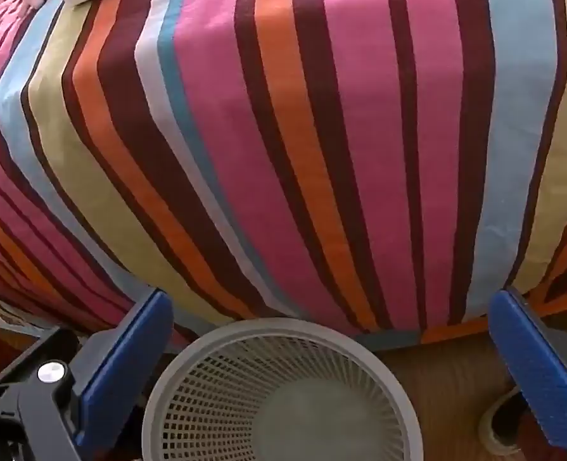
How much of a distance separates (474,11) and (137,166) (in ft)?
0.582

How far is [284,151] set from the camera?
17.9cm

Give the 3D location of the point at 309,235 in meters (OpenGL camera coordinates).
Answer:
(0.015, -0.003, -0.225)

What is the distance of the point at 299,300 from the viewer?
29.2 cm

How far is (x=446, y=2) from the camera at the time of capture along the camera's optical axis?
0.125m

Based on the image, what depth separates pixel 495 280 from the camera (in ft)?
0.868

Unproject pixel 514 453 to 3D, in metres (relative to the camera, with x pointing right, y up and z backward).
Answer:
(0.285, -0.307, -0.385)

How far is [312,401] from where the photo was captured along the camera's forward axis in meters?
0.481

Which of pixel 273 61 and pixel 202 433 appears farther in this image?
pixel 202 433

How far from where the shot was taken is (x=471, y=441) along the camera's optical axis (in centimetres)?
42.0

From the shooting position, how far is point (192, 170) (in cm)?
19.3

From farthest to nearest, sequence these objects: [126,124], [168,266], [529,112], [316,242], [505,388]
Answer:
[505,388], [168,266], [316,242], [126,124], [529,112]

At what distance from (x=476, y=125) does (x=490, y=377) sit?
0.427 m

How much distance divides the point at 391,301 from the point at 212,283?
0.444 feet

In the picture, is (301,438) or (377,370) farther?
(301,438)

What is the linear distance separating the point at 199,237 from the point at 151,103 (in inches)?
3.66

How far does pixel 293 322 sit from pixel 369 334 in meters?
0.095

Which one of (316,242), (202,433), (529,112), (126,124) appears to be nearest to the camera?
(529,112)

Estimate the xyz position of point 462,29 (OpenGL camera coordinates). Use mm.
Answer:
(70, 80, -129)

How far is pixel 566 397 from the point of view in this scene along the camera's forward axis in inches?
2.37

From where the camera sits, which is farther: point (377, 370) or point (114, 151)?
point (377, 370)

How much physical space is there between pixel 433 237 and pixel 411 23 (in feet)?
0.433

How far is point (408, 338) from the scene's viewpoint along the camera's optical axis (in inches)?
15.89
